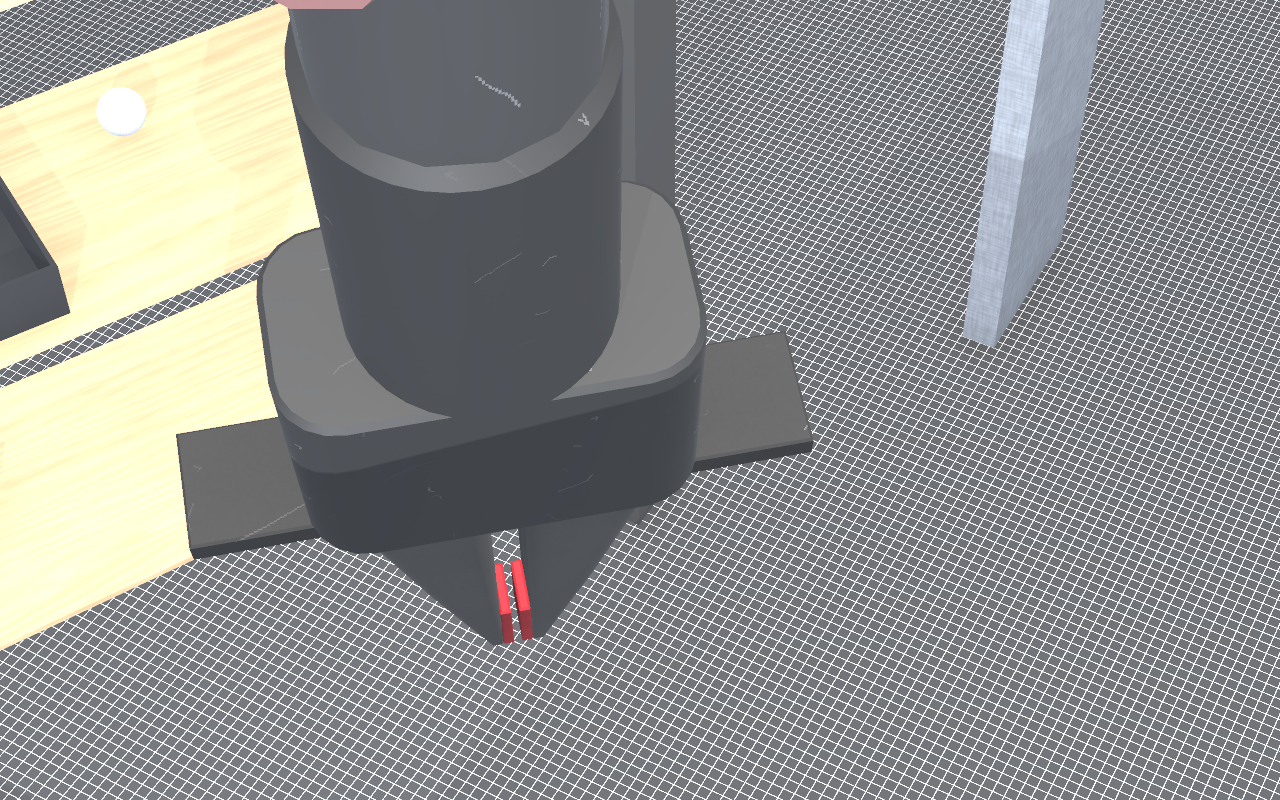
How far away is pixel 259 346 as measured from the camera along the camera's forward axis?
2.10 metres

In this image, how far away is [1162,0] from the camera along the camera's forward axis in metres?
2.46

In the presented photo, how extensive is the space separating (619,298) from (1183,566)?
1.64 metres

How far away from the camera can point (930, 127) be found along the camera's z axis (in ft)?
7.60

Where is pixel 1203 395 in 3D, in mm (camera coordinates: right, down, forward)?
(518, -4, 2062)

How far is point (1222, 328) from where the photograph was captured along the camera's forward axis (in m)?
2.12

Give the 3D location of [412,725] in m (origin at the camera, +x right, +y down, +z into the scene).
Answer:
(-0.185, 0.265, 1.824)

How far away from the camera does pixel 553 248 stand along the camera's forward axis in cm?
31.4

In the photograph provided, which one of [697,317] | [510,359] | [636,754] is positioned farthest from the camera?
[636,754]

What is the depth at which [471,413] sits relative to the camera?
353 mm

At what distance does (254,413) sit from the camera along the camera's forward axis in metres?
2.05

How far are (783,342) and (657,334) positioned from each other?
0.209ft

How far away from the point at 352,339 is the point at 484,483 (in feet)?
0.14

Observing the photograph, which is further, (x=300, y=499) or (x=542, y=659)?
(x=542, y=659)

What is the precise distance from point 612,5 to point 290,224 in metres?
1.50

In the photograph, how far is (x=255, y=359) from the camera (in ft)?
6.86

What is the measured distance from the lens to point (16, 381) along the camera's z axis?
2.08 m

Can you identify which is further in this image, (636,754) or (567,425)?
(636,754)

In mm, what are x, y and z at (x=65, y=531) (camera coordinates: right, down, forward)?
(-501, 115, 1955)

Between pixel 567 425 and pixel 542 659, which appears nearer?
pixel 567 425

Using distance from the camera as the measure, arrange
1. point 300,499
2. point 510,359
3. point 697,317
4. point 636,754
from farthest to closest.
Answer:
point 636,754 → point 300,499 → point 697,317 → point 510,359

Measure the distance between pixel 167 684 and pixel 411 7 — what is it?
1658 mm

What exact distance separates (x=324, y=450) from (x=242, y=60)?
5.252 feet
